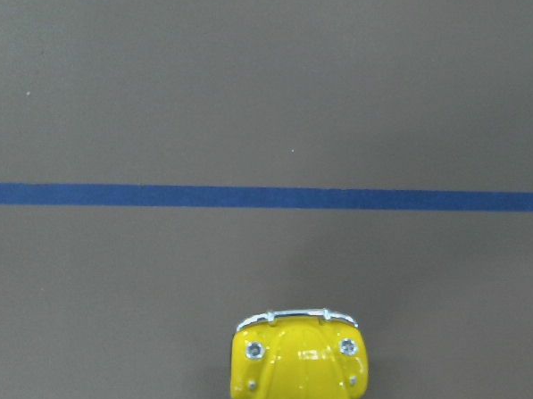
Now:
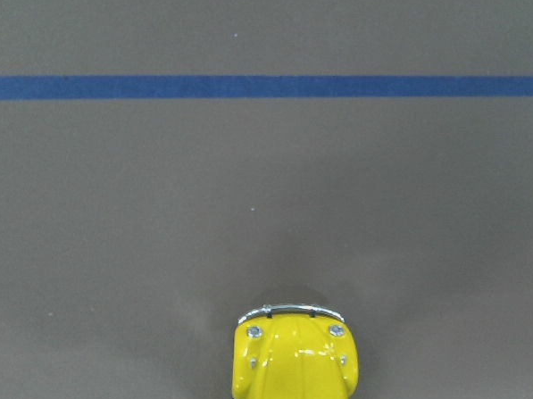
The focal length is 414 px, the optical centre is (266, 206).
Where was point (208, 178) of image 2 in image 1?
[261, 280]
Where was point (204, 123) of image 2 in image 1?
[260, 231]
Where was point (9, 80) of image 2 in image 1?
[94, 188]
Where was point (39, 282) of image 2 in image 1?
[110, 368]
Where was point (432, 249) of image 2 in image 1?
[461, 355]
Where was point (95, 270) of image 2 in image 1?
[158, 360]
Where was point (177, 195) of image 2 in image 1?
[232, 295]
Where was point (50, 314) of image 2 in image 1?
[117, 397]
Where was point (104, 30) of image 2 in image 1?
[178, 145]
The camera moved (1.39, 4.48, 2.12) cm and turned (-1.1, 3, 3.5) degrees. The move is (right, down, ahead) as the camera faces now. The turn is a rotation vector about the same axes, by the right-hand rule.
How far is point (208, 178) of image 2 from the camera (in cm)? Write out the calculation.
Match in image 1: (261, 280)
Lens distortion: small
Without the rotation = (261, 280) rotated by (1.1, -3, -3.5) degrees = (244, 273)
Parallax in y = 273 - 178 = 95 px
Pixels from centre = 273 - 206 = 67 px
Depth = (focal length * move down - pixels from centre * move ahead) / parallax = (414 * 4.48 - 67 * 2.12) / 95 = (1854.72 - 142.04) / 95 = 1712.68 / 95 = 18.0 cm
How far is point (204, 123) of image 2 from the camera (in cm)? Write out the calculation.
Match in image 1: (260, 231)
Lens distortion: small
Without the rotation = (260, 231) rotated by (1.1, -3, -3.5) degrees = (240, 224)
Parallax in y = 224 - 123 = 101 px
Pixels from centre = 224 - 206 = 18 px
Depth = (focal length * move down - pixels from centre * move ahead) / parallax = (414 * 4.48 - 18 * 2.12) / 101 = (1854.72 - 38.16) / 101 = 1816.56 / 101 = 18.0 cm
